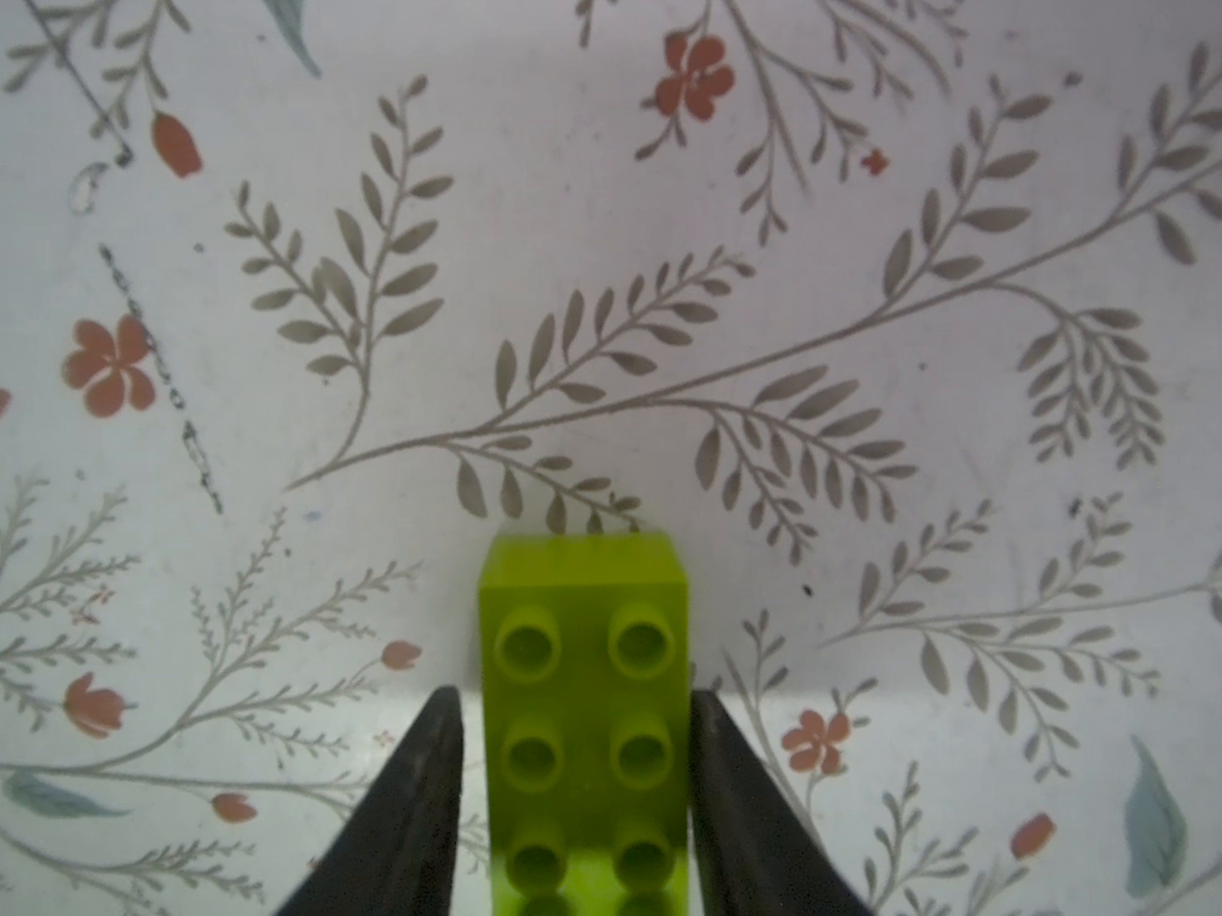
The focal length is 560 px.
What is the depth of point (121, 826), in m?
0.11
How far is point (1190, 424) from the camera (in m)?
0.10
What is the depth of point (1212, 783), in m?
0.11
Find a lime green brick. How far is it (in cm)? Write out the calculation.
Pixel: (583, 599)
Edge pixels: (485, 726), (688, 724)
Apparent size = sqrt((688 - 485)**2 + (726 - 724)**2) = 203 px
Physical size ~ 3.1 cm
Depth = focal length * physical size / apparent size = 560 * 3.1 / 203 = 8.6 cm
